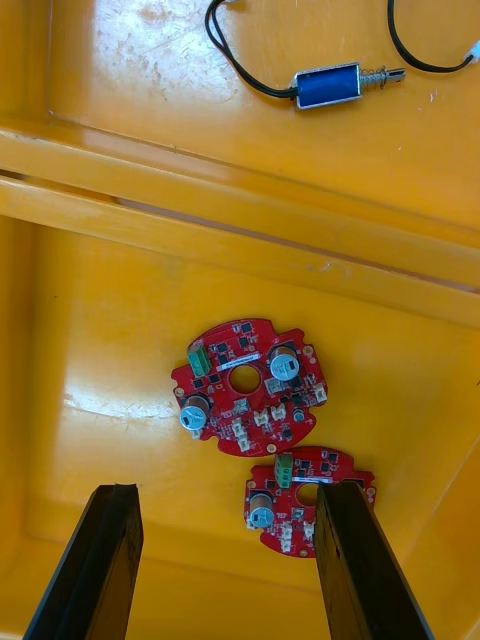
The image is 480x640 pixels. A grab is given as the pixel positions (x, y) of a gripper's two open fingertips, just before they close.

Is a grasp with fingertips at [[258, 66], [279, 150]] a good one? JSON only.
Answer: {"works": false, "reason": "slips"}

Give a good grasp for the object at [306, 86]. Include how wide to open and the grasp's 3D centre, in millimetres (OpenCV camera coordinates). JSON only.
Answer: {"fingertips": [[327, 43], [330, 130]], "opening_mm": 38, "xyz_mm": [47, -106, 187]}

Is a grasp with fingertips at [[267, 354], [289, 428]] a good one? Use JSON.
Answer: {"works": false, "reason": "too_narrow"}

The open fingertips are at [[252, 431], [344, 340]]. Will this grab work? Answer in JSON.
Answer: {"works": false, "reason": "finger_hits_object"}

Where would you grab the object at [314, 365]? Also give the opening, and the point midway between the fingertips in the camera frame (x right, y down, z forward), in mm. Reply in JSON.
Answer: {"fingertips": [[235, 328], [312, 433]], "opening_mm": 90, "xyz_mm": [28, 46, 245]}

